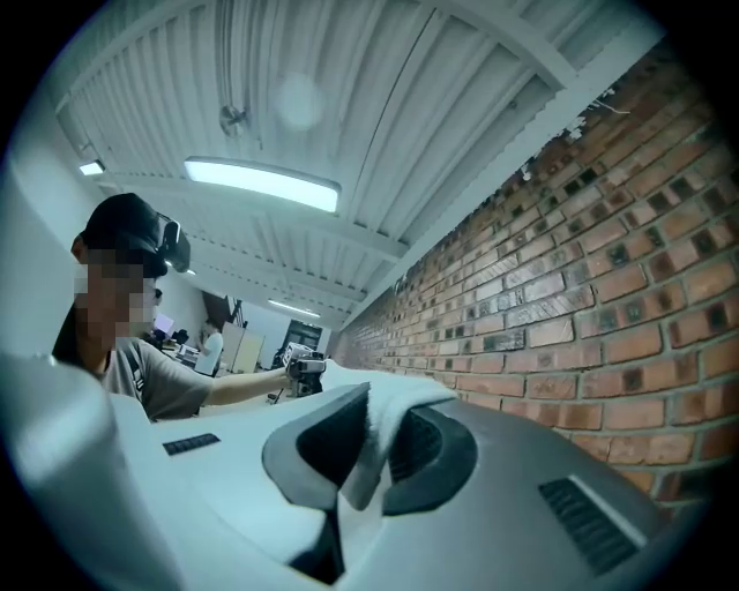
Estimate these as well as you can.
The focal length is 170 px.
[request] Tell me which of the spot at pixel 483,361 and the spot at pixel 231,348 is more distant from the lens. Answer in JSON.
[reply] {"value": "spot at pixel 231,348"}
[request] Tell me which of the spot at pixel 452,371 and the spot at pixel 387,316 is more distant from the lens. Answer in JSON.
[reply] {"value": "spot at pixel 387,316"}
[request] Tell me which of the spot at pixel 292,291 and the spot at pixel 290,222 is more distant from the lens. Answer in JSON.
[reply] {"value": "spot at pixel 292,291"}
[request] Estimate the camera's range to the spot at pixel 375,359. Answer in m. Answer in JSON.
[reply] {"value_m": 1.36}
